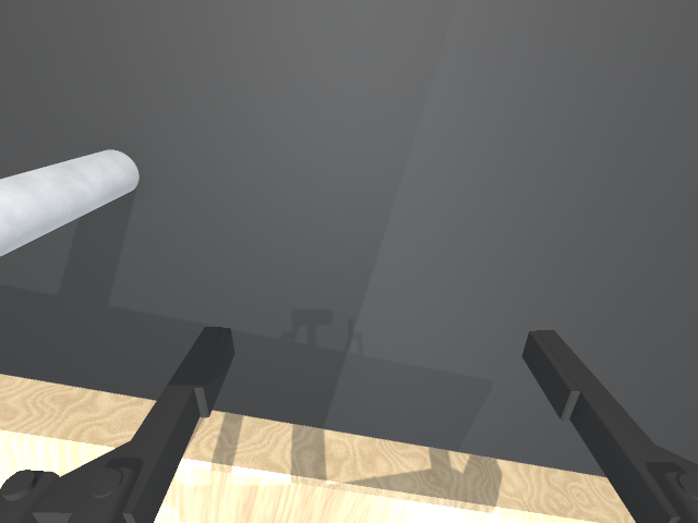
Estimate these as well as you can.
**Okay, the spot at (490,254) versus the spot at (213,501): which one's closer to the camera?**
Of the two, the spot at (490,254) and the spot at (213,501), the one nearest the camera is the spot at (213,501).

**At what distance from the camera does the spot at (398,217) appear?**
The depth at the spot at (398,217) is 0.817 meters.

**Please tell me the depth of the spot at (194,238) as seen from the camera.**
The estimated depth of the spot at (194,238) from the camera is 0.834 meters.

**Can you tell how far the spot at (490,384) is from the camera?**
Relative to the camera, the spot at (490,384) sits at a depth of 1.025 meters.

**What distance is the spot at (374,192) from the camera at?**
Measured from the camera, the spot at (374,192) is 0.792 meters away.

